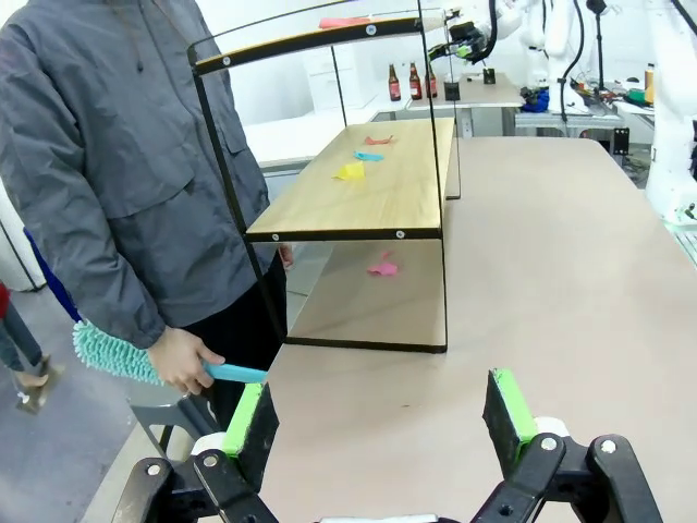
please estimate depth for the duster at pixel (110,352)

60.4 centimetres

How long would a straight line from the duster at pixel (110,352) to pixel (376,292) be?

48.3 centimetres

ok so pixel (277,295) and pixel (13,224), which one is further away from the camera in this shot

pixel (13,224)

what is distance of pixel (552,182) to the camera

74.2 centimetres

